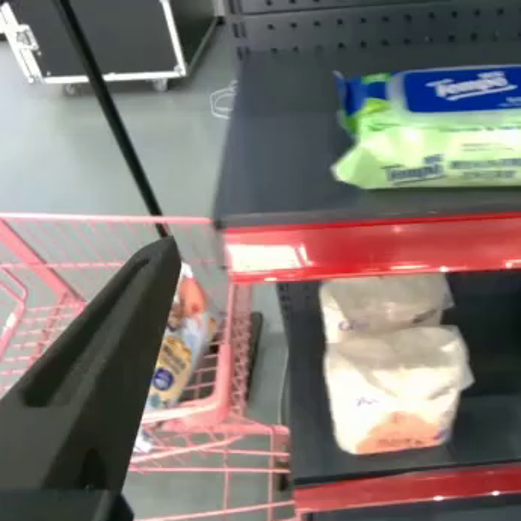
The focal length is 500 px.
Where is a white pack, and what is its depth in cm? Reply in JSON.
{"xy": [375, 304], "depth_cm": 64.0}
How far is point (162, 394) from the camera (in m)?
0.60
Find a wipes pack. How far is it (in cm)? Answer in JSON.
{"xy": [473, 126], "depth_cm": 32.5}
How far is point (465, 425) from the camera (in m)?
0.67
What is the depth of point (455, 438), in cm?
66.1
